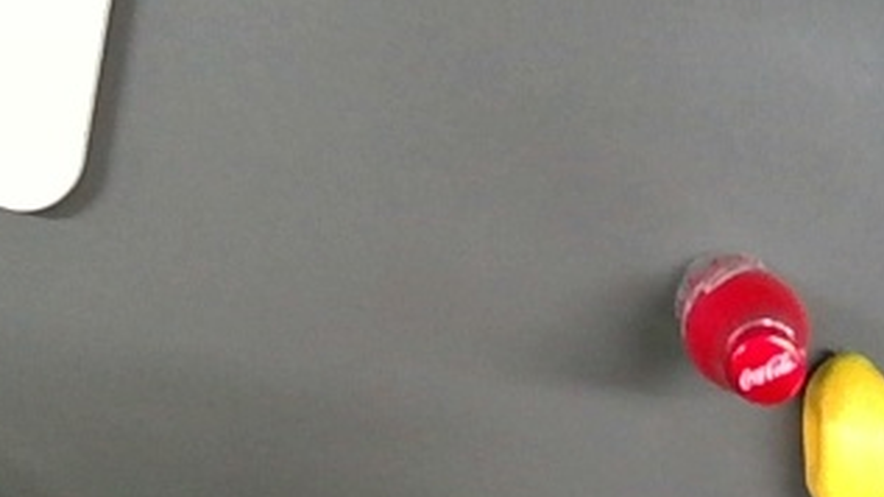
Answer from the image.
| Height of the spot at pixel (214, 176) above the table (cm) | 0 |
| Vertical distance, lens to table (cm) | 55 |
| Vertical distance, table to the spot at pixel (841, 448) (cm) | 5 |
